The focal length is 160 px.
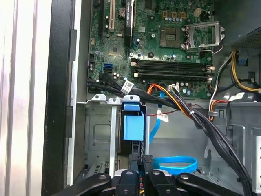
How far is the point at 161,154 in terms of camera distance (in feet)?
1.085

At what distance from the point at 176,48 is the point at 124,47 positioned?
10.3 centimetres

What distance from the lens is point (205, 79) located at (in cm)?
31.0

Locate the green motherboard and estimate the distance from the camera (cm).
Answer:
(163, 36), 31.9 cm

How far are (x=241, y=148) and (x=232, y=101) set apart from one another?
0.072 meters

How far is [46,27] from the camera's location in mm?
330

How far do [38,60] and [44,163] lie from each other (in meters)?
0.249

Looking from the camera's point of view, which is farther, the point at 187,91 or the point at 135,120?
the point at 187,91

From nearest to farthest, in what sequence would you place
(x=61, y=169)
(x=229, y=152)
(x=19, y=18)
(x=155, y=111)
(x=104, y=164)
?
(x=61, y=169)
(x=229, y=152)
(x=155, y=111)
(x=104, y=164)
(x=19, y=18)

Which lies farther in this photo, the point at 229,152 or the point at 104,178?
the point at 229,152

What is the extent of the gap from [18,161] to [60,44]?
28.4 cm

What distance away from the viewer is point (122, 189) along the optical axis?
92 mm

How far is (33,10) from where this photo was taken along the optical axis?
0.330 metres

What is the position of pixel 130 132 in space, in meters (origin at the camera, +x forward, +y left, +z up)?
(0.170, -0.001, -0.035)

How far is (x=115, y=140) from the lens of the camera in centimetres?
17.3

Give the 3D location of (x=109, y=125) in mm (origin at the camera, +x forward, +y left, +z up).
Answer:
(324, 39, -52)

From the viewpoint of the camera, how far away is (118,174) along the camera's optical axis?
0.117 metres

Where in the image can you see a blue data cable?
(178, 170)

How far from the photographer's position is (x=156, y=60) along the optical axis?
318 mm
